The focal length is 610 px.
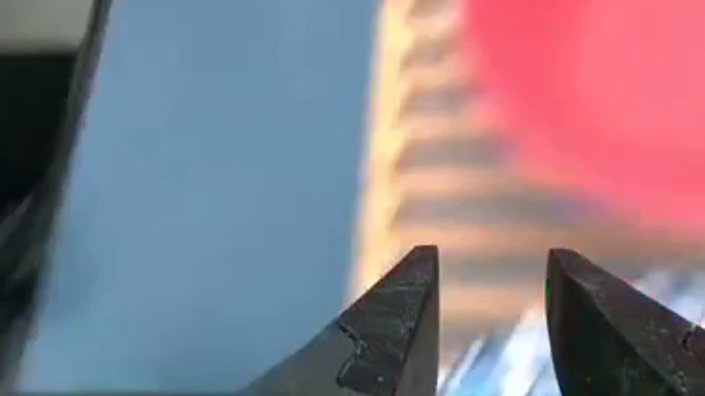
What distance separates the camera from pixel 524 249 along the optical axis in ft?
0.86

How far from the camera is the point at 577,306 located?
0.268 feet

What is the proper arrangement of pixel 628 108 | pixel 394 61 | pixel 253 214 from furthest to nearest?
pixel 253 214 > pixel 394 61 > pixel 628 108

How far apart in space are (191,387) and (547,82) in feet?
1.23

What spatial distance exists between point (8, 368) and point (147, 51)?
30.8 cm

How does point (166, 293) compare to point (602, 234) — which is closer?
point (602, 234)

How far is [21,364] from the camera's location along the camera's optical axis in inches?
21.95

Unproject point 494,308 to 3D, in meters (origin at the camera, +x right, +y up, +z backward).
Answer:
(0.062, -0.048, -0.262)

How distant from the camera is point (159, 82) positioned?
2.007 ft

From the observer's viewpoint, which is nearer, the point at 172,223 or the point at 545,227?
the point at 545,227

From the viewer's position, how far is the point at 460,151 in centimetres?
28.6

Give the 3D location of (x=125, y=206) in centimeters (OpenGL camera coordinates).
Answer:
(-19.9, -0.7, -57.5)

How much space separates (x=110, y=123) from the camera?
615mm

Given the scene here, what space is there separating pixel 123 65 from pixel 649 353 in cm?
64.2

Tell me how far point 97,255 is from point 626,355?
0.56 metres

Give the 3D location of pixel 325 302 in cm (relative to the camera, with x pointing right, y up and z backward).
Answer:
(-1.9, -7.8, -47.2)

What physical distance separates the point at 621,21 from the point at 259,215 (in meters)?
0.35

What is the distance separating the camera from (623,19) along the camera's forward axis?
0.740ft

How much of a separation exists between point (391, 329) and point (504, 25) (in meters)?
0.18

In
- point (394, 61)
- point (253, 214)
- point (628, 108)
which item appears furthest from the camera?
point (253, 214)

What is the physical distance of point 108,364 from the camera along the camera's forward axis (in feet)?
1.71

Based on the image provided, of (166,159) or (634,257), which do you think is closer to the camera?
(634,257)

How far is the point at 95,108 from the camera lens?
2.059 feet
